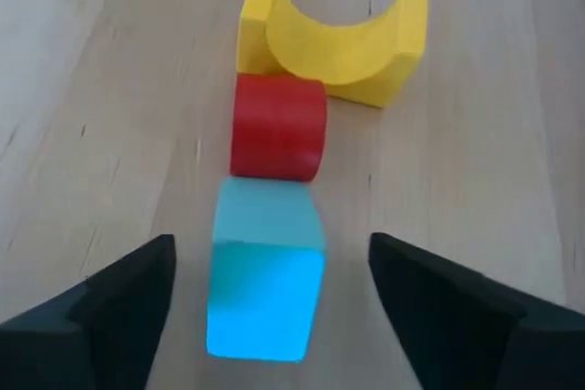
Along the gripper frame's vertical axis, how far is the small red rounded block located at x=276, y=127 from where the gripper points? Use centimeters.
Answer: Up by 3.7 cm.
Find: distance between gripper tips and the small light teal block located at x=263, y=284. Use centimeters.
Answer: 2.9 cm.
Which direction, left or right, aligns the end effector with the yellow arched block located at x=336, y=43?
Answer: Right.
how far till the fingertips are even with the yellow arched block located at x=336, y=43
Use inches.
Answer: 1.9 in.
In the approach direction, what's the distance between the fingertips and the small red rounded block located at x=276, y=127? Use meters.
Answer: 0.010 m.
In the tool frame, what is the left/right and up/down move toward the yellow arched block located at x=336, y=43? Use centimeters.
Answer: Right by 2.5 cm, up by 6.2 cm.
